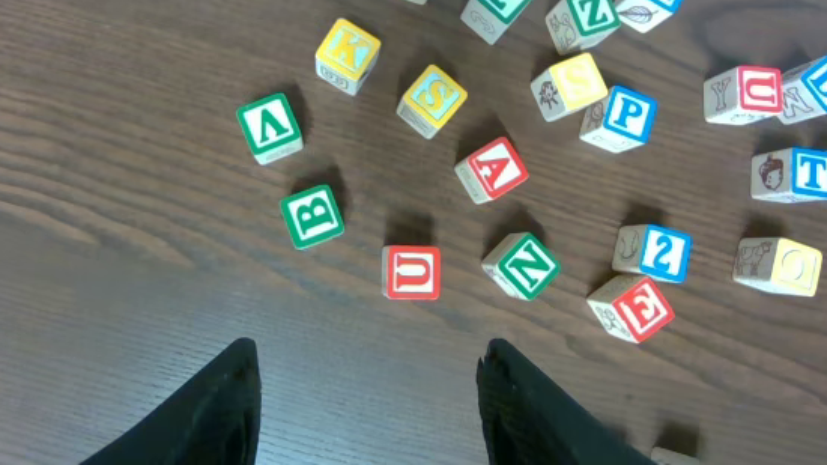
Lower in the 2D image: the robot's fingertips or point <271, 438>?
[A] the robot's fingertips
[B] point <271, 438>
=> [B] point <271, 438>
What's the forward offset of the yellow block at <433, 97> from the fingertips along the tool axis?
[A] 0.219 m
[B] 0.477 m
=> [A] 0.219 m
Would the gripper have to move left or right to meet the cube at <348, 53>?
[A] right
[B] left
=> [B] left
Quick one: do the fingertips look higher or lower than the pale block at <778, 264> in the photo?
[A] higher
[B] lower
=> [B] lower
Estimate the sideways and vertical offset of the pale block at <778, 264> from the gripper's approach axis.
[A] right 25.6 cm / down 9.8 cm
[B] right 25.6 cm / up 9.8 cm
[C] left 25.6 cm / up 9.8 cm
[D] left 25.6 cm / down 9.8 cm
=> [A] right 25.6 cm / down 9.8 cm
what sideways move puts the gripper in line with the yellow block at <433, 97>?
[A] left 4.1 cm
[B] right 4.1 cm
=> [B] right 4.1 cm
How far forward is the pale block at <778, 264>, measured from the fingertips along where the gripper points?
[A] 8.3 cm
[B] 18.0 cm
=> [B] 18.0 cm
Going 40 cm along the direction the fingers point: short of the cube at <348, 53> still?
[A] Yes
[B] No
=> [B] No
